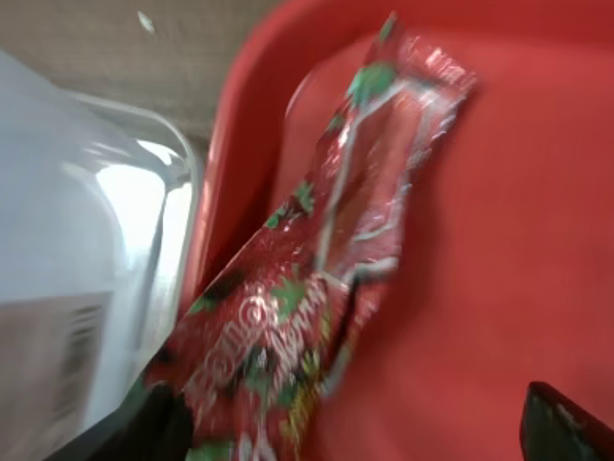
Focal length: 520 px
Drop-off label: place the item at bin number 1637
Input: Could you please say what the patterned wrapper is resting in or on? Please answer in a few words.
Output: A red tray or bin
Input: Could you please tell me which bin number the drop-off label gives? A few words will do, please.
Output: Bin number 1637
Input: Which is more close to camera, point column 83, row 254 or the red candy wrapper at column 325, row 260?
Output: the red candy wrapper at column 325, row 260
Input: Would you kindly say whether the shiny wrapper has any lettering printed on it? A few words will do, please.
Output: Yes, it has lettering
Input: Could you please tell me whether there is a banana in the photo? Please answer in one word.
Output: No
